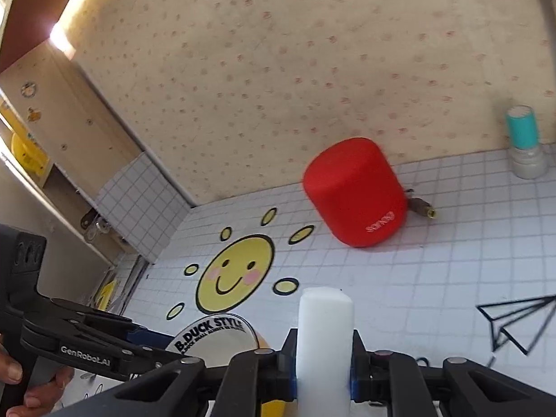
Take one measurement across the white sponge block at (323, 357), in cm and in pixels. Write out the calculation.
Real size ≈ 1.6 cm
Endpoints: (296, 356), (350, 359)
Size in the image = √((350 - 296)² + (359 - 356)²) = 54 px
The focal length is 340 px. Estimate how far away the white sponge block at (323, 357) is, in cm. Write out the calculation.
Distance = focal length · real size / size in the image = 340 · 1.6 / 54 = 10.1 cm
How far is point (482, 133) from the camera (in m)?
0.305
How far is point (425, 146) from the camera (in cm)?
34.9
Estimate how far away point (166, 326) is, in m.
0.389
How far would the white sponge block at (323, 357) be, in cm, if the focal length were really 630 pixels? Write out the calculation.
Distance = focal length · real size / size in the image = 630 · 1.6 / 54 = 18.7 cm
